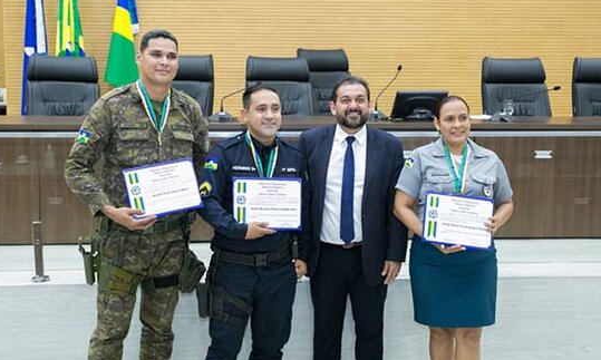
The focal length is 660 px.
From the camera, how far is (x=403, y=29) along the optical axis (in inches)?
281

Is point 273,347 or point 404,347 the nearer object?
point 273,347

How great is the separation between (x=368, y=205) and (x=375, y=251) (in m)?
0.17

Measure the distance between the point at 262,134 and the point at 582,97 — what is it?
4227 millimetres

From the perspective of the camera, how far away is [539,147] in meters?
3.88

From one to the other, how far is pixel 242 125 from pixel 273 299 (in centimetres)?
162

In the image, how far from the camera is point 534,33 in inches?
287

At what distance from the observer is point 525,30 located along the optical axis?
23.8ft

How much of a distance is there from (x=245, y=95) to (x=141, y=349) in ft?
3.53

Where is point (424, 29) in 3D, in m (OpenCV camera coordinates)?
(1.33, -1.62, 7.17)

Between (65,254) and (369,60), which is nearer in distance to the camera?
(65,254)

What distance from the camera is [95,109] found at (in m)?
2.36

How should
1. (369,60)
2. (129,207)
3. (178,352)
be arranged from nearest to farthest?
1. (129,207)
2. (178,352)
3. (369,60)

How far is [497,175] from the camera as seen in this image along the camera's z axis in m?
2.52

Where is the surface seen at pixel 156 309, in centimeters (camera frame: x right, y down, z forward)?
(-54, 49, 250)

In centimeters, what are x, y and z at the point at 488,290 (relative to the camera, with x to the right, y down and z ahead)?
(71, 41, 253)

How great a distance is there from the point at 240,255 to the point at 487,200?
0.92 m

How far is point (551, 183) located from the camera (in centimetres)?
385

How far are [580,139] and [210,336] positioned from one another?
251 cm

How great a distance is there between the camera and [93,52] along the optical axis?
6886 millimetres

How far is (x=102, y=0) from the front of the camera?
6790 millimetres

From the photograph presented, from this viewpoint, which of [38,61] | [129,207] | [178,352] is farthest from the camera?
[38,61]
